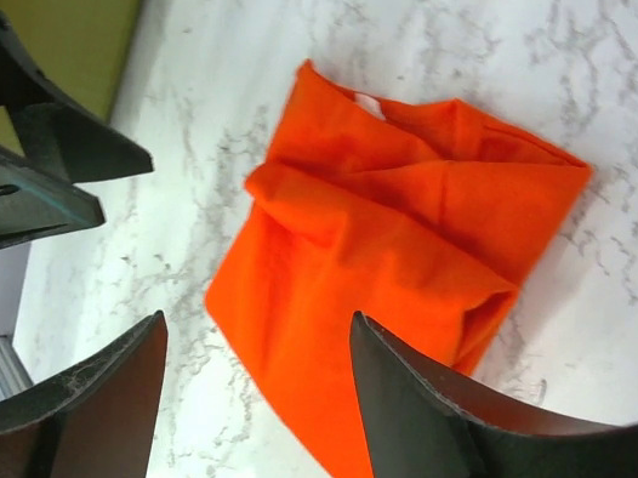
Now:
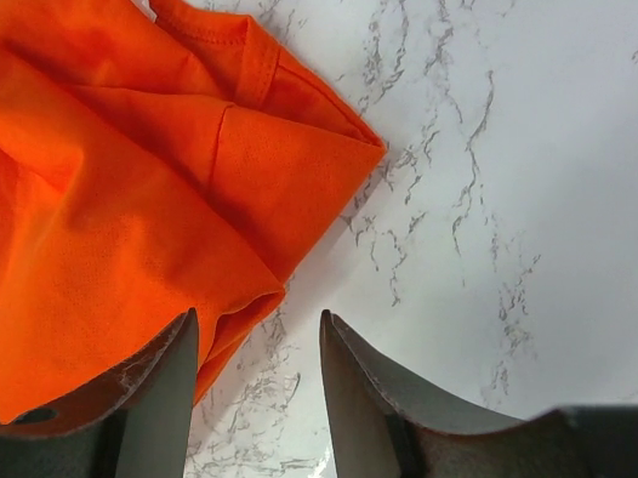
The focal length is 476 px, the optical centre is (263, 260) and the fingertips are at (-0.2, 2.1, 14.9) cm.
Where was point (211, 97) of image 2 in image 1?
[434, 161]
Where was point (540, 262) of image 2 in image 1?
out of view
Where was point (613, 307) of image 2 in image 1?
out of view
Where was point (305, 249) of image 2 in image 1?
[531, 259]
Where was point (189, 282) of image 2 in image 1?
[436, 289]
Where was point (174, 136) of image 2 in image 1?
[408, 194]
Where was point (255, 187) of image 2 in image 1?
[479, 217]
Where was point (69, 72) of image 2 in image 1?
[325, 169]
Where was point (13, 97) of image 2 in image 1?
[291, 190]
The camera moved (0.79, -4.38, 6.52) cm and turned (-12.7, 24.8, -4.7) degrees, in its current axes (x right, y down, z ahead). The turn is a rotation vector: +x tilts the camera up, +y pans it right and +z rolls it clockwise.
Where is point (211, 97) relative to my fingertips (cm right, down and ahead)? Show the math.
Same point in image 1: (434, 161)
Lens distortion: small
Without the rotation = (434, 161) rotated by (12.7, -24.8, 4.7) degrees = (237, 59)
Disparity in y = 59 - 97 = -38 px
Pixels from centre = 59 - 260 = -201 px
Depth = (focal length × move down - pixels from centre × move ahead) / disparity = (476 × (-4.38) - (-201) × 6.52) / (-38) = (-2084.88 - (-1310.52)) / (-38) = -774.36 / (-38) = 20.4 cm
Right of the camera = (x - centre x) × depth / focal length = (211 - 263) × 20.4 / 476 = -2.2 cm
Down from the camera = (y - centre y) × depth / focal length = (97 - 260) × 20.4 / 476 = -7.0 cm
From the fingertips = (right, down, depth) - fingertips = (-2.2, -7.0, 20.4) - (-0.2, 2.1, 14.9) = (-2.0, -9.1, 5.5) cm
Between the fingers? no
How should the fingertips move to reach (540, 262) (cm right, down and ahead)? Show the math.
Same point in image 1: out of view, so can't triangulate
Estimated depth ≈ 18.0 cm
Right of the camera = (x - centre x) × depth / focal length = (540 - 263) × 18.0 / 476 = 10.5 cm
Down from the camera = (y - centre y) × depth / focal length = (262 - 260) × 18.0 / 476 = 0.1 cm
From the fingertips = (right, down, depth) - fingertips = (10.5, 0.1, 18.0) - (-0.2, 2.1, 14.9) = (10.7, -2.0, 3.1) cm
Between the fingers? no
